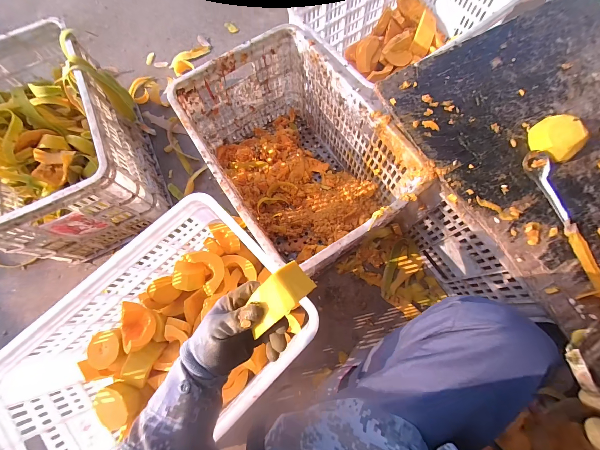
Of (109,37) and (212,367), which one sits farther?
(109,37)

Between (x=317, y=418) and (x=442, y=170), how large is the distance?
0.46m

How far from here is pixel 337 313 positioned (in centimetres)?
70.9

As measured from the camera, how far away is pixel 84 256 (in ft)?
2.57

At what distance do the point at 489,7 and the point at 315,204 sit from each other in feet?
2.44

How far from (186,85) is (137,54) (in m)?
0.67

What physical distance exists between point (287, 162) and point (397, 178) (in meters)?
0.32

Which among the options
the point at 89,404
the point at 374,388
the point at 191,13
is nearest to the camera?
the point at 374,388

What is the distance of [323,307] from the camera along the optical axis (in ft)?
2.35

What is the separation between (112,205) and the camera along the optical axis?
64.1 cm

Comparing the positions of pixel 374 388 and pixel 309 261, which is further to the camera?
pixel 309 261

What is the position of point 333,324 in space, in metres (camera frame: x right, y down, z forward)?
(0.088, 0.260, 0.698)

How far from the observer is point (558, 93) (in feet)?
1.83

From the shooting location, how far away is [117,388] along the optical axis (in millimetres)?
582

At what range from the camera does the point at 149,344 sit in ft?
1.98

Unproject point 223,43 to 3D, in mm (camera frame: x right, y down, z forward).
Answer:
(-305, -720, 1056)

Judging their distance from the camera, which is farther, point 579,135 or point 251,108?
point 251,108

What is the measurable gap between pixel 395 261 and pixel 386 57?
66.5 cm

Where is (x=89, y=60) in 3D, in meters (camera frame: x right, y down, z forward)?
(-0.601, -0.470, 0.760)

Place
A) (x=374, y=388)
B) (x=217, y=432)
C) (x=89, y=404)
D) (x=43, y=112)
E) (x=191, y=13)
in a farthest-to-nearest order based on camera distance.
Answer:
(x=191, y=13) > (x=43, y=112) > (x=89, y=404) > (x=217, y=432) > (x=374, y=388)

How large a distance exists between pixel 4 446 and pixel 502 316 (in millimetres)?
768

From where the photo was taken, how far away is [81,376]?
62.7cm

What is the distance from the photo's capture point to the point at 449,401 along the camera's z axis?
30.8 cm
